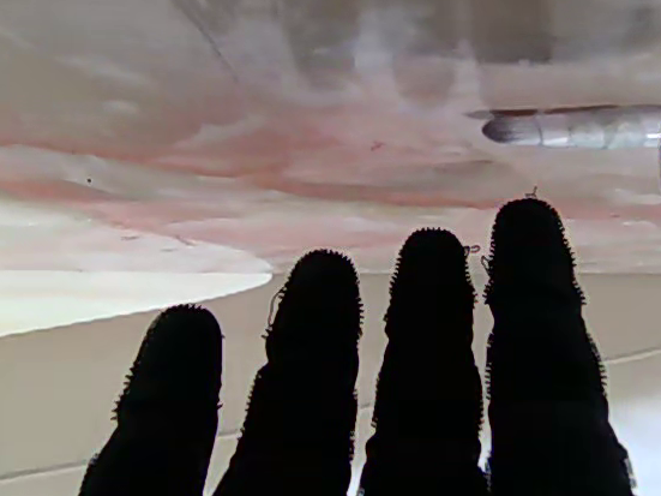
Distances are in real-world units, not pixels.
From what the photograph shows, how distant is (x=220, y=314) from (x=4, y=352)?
0.314 feet

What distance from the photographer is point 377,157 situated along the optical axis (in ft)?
0.572

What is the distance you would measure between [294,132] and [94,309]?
0.694ft

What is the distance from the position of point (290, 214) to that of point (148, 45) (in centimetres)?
12.1

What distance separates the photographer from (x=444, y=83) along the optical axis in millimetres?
127

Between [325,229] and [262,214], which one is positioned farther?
[325,229]

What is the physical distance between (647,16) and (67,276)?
0.950 ft

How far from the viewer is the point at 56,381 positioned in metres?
0.323

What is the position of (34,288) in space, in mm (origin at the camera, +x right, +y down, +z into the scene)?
(-134, 17, 325)

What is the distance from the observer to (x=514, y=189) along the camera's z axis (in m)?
0.199

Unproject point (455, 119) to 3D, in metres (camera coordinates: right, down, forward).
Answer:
(0.029, -0.029, 0.146)

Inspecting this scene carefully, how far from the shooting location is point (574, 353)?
0.111 metres

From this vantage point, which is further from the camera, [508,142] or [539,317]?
[508,142]

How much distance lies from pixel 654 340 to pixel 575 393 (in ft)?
0.951

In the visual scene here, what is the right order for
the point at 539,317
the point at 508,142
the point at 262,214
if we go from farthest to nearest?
the point at 262,214
the point at 508,142
the point at 539,317

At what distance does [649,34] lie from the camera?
105 mm

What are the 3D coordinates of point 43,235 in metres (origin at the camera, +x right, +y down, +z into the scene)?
(-0.107, -0.006, 0.264)

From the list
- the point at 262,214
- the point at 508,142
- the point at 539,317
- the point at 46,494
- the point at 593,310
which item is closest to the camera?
the point at 539,317

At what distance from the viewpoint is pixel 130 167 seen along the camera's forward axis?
0.184 m

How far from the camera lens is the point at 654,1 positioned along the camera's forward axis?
0.095 meters

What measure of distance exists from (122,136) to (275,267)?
7.04 inches

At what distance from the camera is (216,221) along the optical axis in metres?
0.244

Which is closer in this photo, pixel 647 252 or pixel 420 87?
pixel 420 87
